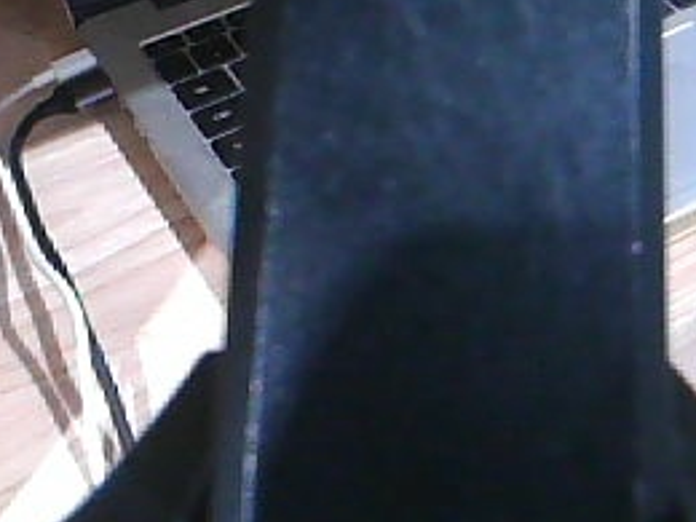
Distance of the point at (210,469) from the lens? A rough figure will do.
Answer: 10 centimetres
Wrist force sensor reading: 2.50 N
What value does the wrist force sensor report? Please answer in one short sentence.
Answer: The wrist force sensor reports 2.50 N.
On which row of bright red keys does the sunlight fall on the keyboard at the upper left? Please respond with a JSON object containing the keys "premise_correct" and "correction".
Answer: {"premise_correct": false, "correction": "The keys of the keyboard are black, not bright red."}
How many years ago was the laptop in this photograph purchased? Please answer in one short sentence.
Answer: The age of the laptop cannot be determined from the photograph.
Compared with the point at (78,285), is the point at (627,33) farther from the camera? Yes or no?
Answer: No
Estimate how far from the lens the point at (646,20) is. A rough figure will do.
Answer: 10 centimetres
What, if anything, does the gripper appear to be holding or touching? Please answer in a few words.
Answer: A dark, flat rectangular object
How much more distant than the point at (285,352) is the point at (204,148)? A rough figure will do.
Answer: 42 centimetres
